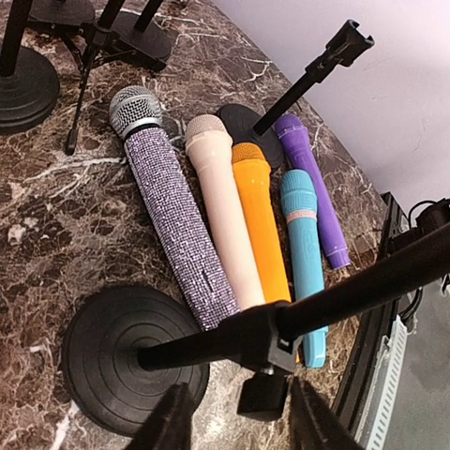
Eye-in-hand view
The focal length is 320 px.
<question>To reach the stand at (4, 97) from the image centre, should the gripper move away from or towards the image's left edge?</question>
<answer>towards</answer>
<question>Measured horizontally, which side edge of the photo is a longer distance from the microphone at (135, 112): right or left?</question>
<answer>right</answer>
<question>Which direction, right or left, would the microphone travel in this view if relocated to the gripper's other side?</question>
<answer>right</answer>
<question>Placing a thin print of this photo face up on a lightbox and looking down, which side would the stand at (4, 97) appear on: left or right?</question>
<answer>left</answer>
